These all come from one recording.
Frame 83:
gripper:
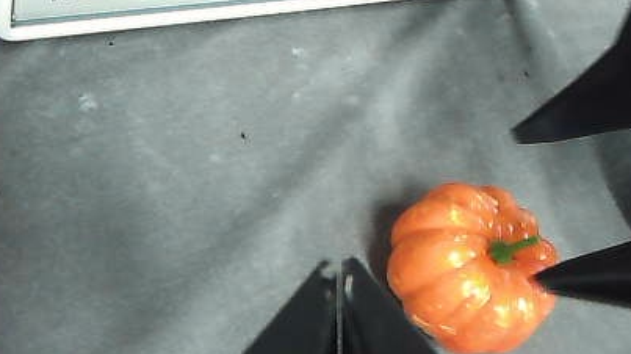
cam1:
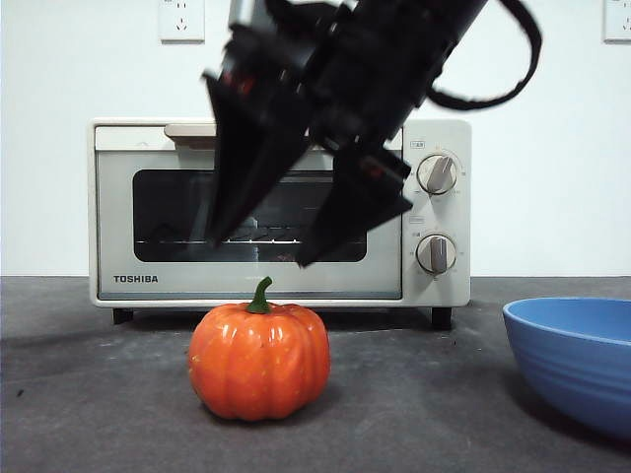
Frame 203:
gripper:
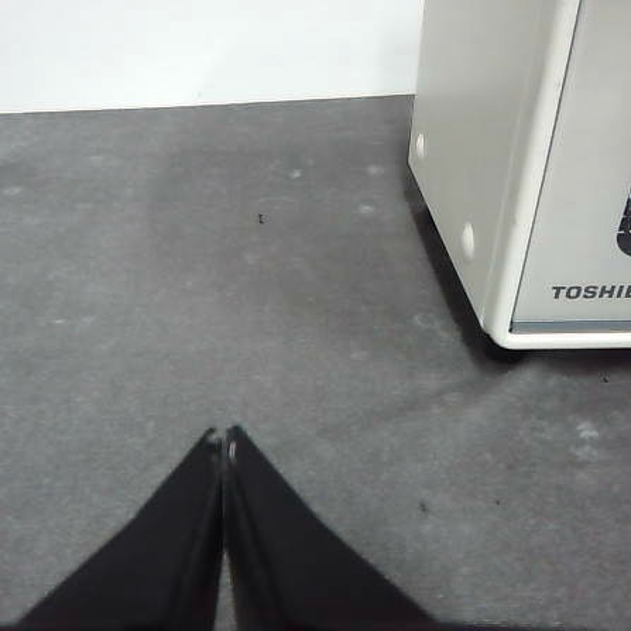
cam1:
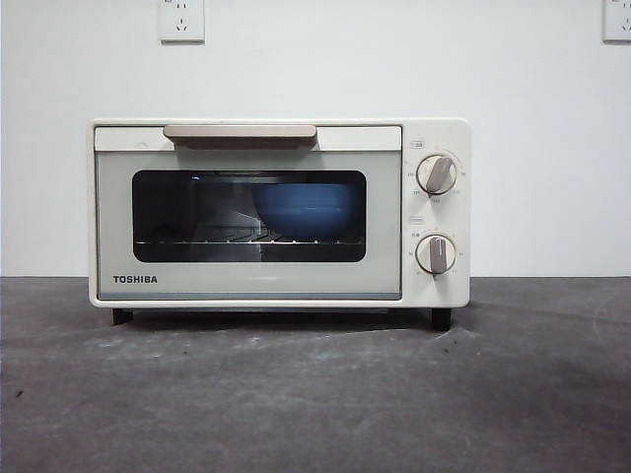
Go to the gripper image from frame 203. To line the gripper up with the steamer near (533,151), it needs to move 116 millimeters right.
